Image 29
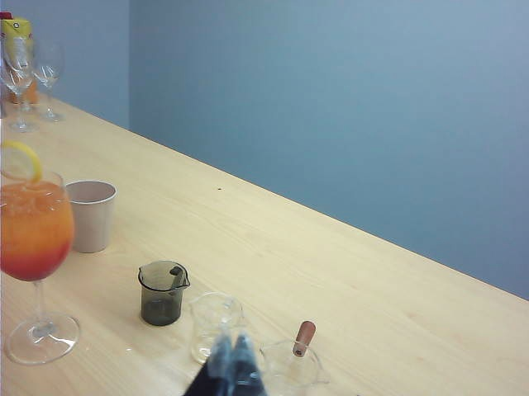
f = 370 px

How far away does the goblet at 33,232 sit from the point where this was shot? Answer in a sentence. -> I'd estimate 0.34 metres.
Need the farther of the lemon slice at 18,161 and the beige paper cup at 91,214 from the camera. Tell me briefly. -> The beige paper cup.
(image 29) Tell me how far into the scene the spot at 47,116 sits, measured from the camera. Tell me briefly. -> Close to 1.06 metres.
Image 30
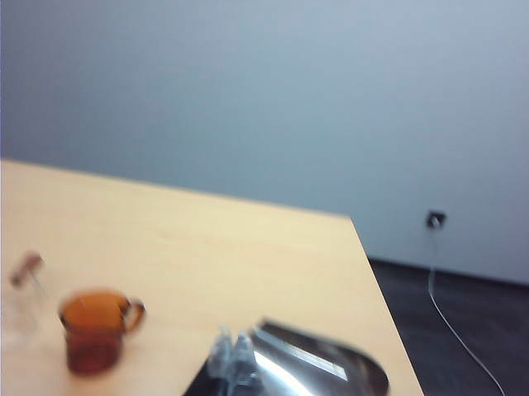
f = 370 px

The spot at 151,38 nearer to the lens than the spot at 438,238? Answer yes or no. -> Yes.
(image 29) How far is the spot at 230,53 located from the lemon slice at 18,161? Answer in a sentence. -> It's about 1.61 metres.
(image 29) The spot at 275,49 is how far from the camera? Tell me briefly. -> Estimated at 1.71 metres.
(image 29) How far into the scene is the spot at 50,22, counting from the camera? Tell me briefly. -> Estimated at 1.73 metres.
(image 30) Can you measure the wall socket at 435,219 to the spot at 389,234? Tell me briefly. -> Best guess: 0.25 metres.
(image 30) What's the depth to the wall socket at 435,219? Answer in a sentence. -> Its depth is about 1.97 metres.
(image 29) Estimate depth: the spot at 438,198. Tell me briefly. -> Approximately 1.60 metres.
